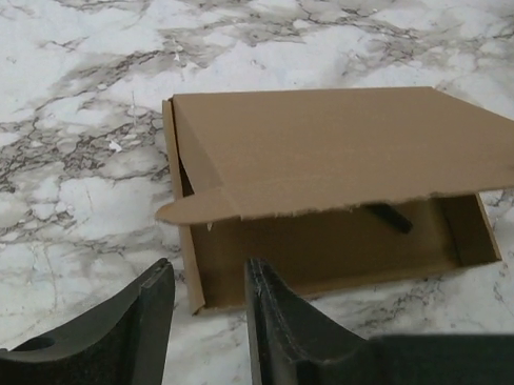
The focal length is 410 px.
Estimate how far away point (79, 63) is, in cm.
28.7
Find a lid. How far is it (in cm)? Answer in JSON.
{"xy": [284, 153], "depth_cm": 18.0}
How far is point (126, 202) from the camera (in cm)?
26.1
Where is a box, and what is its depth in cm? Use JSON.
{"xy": [294, 179], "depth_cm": 15.5}
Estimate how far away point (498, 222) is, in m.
0.31
